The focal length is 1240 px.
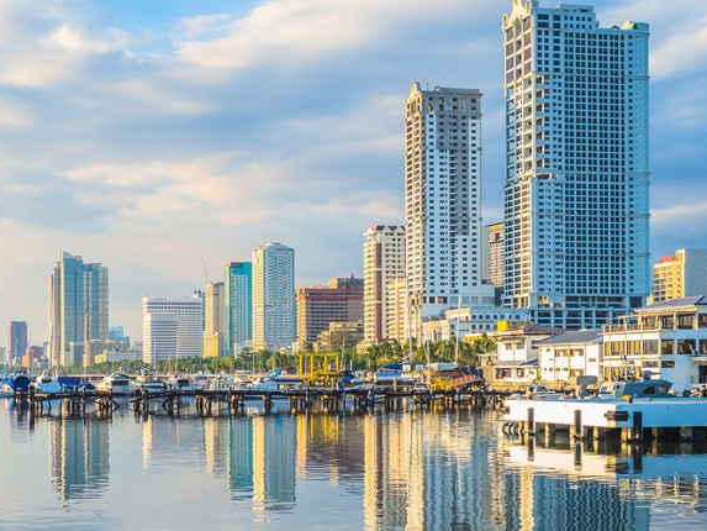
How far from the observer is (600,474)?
197 feet

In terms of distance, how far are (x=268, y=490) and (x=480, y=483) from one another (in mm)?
9800

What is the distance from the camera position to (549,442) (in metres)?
78.5

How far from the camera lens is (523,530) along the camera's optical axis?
1704 inches

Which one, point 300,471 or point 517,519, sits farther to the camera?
point 300,471

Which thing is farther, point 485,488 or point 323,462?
point 323,462

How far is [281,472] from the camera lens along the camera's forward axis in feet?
204

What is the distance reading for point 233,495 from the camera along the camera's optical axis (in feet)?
173

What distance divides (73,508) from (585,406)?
39569mm

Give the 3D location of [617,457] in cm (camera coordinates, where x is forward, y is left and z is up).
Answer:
(6843, -1400, -1027)

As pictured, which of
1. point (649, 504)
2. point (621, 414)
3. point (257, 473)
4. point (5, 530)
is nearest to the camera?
point (5, 530)

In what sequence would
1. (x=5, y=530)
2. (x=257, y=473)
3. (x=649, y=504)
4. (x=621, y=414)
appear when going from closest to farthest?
(x=5, y=530), (x=649, y=504), (x=257, y=473), (x=621, y=414)

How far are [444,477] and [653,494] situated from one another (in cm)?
1065

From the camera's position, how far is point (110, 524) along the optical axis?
4382 cm

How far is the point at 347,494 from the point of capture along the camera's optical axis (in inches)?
2102

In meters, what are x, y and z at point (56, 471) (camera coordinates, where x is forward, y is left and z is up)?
(62.30, 15.17, -10.54)

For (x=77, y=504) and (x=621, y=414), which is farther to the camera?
(x=621, y=414)

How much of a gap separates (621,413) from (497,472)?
16.5m

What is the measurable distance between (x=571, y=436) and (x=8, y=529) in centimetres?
4668

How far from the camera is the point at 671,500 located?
50922mm

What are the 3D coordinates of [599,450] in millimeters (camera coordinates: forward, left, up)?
(72945, -13903, -10544)

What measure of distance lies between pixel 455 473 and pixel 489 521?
1624 centimetres

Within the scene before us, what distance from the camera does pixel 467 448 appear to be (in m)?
76.5
